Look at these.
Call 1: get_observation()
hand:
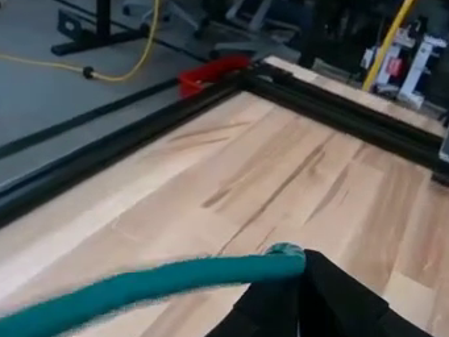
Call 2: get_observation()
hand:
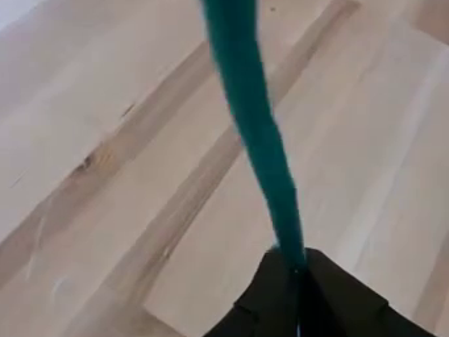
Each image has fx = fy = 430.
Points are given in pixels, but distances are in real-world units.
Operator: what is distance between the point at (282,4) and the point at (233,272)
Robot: 183mm
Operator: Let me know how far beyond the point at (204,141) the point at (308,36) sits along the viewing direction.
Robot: 53mm
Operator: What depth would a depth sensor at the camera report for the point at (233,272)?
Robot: 181mm
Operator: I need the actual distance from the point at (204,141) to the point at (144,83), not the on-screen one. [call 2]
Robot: 47mm
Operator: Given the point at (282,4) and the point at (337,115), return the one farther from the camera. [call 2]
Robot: the point at (282,4)
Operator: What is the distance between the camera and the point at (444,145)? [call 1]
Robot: 547mm
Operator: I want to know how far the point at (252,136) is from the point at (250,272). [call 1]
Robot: 443mm
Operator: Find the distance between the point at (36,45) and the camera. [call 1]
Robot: 2697mm
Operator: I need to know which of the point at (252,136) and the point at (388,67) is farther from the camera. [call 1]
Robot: the point at (388,67)
